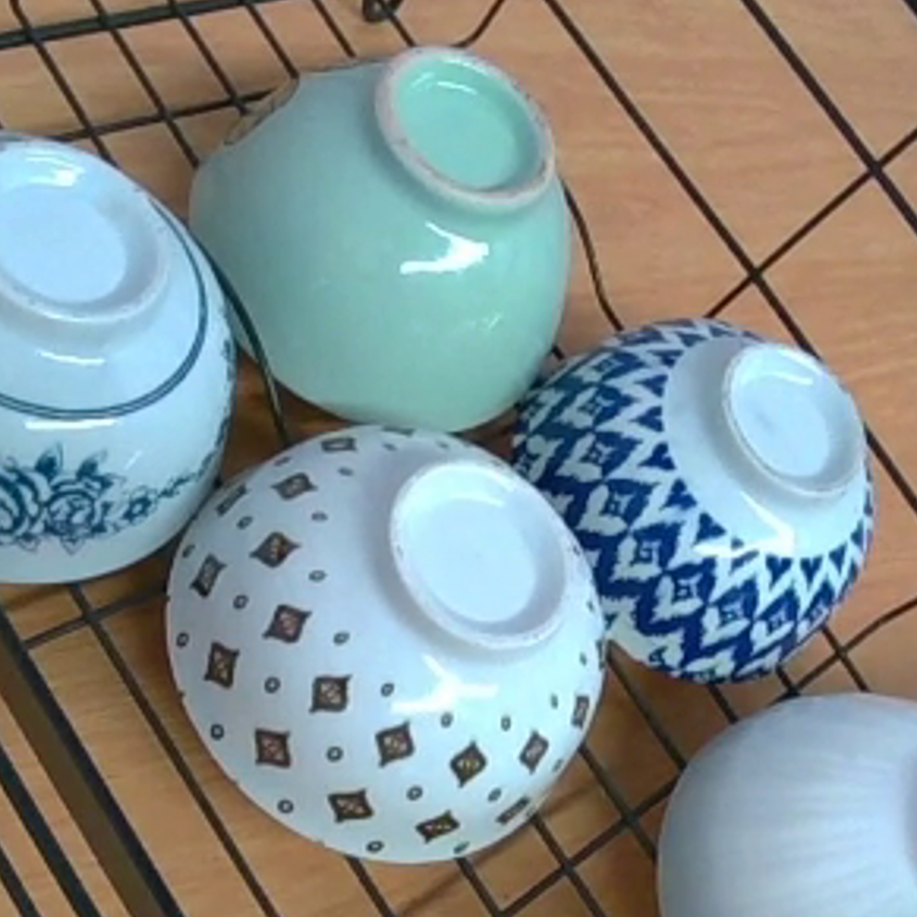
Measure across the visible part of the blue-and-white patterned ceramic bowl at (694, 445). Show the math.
Physical size: about 10.1 cm
Opposite edges: (628, 331), (799, 640)
Size in pixels = sqrt((799 - 628)^2 + (640 - 331)^2) = 353 px
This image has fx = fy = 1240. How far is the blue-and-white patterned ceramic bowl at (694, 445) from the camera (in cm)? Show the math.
Depth = focal length * physical size / size in pixels = 1240 * 10.1 / 353 = 35.5 cm
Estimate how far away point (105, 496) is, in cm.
28.0
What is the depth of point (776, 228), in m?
0.505
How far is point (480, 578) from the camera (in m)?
0.282
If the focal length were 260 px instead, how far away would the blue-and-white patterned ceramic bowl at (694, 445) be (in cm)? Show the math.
Depth = focal length * physical size / size in pixels = 260 * 10.1 / 353 = 7.4 cm
